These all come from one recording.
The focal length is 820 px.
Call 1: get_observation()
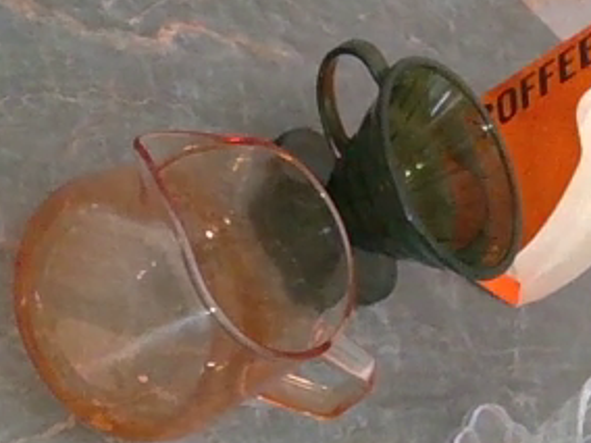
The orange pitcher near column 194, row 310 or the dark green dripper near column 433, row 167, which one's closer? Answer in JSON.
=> {"result": "orange pitcher"}
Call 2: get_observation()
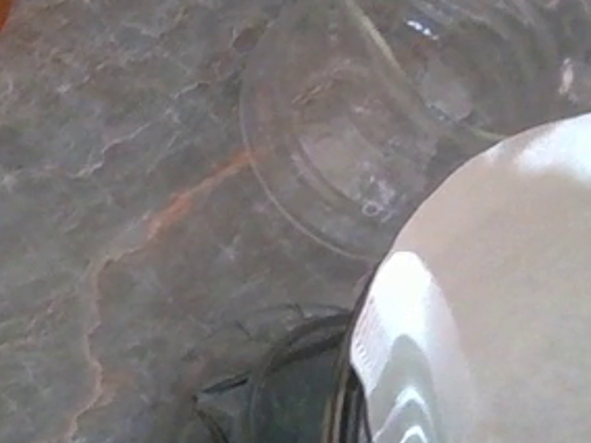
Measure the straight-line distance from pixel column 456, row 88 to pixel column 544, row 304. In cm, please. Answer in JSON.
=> {"result_cm": 21.9}
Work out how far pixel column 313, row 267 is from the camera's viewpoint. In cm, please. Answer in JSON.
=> {"result_cm": 30.2}
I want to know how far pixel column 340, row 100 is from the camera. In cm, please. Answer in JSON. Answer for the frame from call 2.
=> {"result_cm": 32.6}
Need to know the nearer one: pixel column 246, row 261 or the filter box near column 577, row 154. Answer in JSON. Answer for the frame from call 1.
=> {"result": "pixel column 246, row 261"}
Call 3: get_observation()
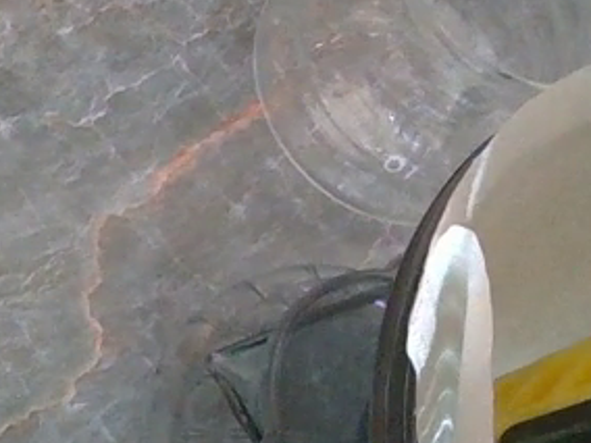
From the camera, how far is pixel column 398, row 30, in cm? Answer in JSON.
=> {"result_cm": 31.7}
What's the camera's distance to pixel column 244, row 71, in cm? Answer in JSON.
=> {"result_cm": 29.1}
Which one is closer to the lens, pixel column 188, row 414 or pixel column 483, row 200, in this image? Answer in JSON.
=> {"result": "pixel column 483, row 200"}
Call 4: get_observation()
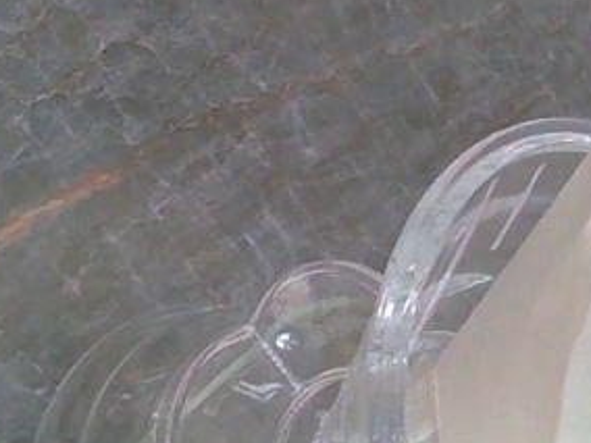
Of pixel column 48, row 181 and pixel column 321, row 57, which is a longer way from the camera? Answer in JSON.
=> {"result": "pixel column 321, row 57"}
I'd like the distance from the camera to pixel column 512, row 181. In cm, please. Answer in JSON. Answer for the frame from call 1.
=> {"result_cm": 40.3}
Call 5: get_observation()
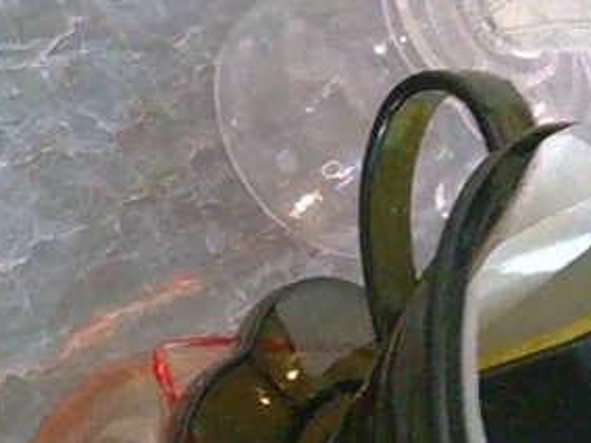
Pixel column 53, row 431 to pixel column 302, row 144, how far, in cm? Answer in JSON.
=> {"result_cm": 14.7}
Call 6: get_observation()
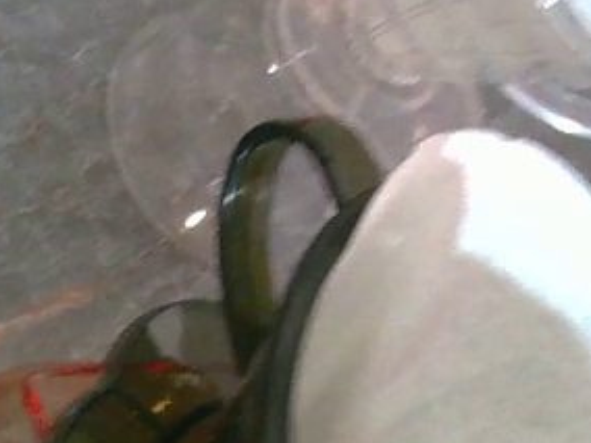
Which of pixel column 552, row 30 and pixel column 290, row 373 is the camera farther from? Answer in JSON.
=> {"result": "pixel column 552, row 30"}
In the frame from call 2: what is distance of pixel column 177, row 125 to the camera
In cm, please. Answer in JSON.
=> {"result_cm": 30.1}
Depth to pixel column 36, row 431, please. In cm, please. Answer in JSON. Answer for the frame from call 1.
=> {"result_cm": 27.6}
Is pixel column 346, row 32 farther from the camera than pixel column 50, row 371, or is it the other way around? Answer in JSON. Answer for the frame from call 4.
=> {"result": "pixel column 346, row 32"}
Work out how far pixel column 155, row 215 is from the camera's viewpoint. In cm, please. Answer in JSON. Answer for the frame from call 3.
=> {"result_cm": 26.7}
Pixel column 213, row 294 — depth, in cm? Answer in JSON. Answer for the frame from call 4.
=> {"result_cm": 28.3}
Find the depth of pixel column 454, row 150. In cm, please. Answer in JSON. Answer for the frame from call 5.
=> {"result_cm": 35.3}
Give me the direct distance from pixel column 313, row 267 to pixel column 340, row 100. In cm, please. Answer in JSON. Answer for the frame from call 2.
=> {"result_cm": 7.0}
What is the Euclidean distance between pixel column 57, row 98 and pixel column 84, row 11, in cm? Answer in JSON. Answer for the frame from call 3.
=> {"result_cm": 3.3}
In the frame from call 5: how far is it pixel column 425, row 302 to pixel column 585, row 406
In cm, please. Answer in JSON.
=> {"result_cm": 2.7}
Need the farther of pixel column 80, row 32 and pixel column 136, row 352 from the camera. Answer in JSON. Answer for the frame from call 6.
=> {"result": "pixel column 80, row 32"}
